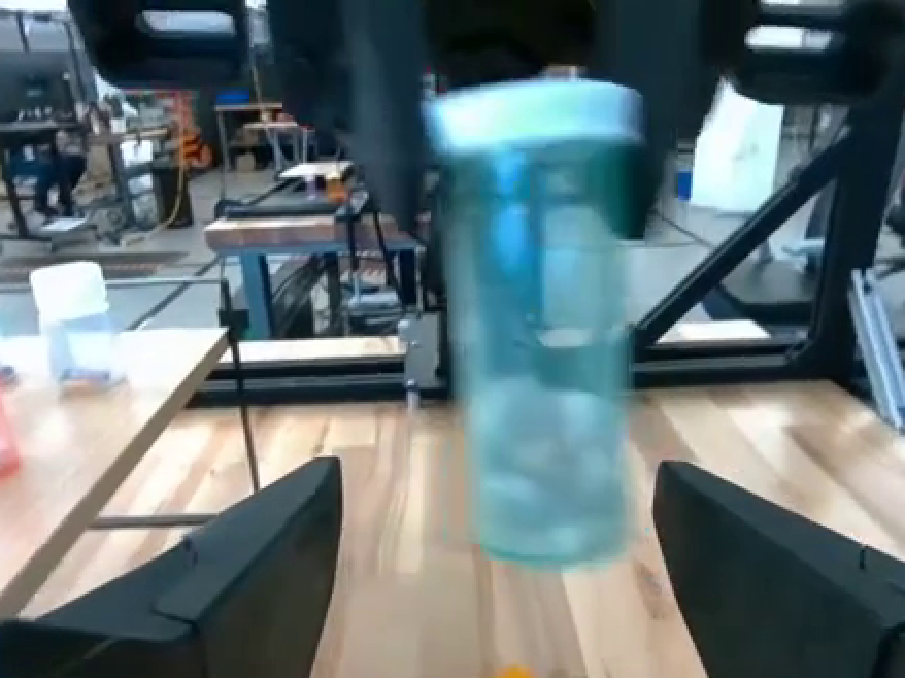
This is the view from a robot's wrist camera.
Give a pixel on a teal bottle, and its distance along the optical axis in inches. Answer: x=545, y=328, 4 in
